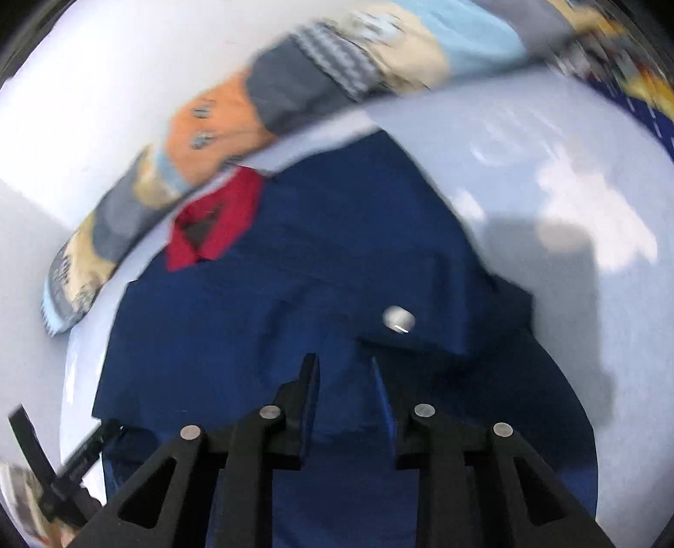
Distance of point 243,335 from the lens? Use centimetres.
17
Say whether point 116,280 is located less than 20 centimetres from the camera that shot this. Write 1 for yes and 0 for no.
0
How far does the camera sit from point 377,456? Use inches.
4
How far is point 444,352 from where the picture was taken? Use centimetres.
11
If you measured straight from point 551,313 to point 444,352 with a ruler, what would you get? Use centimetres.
7
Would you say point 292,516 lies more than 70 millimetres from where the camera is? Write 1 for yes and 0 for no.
1
